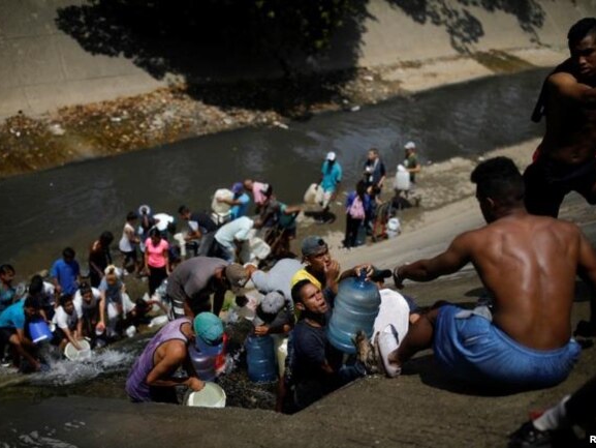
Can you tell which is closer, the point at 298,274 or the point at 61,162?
the point at 298,274

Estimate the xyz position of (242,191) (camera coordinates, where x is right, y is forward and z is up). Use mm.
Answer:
(-1070, 11054, 615)

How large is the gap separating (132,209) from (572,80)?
1159 centimetres

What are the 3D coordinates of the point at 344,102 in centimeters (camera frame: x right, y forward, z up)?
(176, 2183, 457)

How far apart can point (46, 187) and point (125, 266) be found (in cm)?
528

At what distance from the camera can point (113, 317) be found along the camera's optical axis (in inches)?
351

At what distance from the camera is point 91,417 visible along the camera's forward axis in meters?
5.01

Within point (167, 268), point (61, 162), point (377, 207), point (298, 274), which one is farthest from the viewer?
point (61, 162)

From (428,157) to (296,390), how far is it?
46.7 feet

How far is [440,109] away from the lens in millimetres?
22639

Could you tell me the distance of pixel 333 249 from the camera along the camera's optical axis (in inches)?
466

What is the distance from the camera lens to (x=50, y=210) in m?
13.7

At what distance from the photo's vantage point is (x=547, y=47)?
30.4m

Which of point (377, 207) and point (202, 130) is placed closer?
point (377, 207)

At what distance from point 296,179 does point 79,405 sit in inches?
441

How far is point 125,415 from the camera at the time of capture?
4856 mm

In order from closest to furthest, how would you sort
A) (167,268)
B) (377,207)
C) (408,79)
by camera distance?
(167,268) < (377,207) < (408,79)

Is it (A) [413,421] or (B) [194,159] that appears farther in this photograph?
(B) [194,159]

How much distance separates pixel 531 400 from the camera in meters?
3.57

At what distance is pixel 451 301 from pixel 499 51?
26.0m

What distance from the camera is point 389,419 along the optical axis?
3935mm

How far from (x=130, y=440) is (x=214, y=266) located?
9.12 ft

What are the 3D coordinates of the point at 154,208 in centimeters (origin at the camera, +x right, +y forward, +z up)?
(-354, 1418, 38)
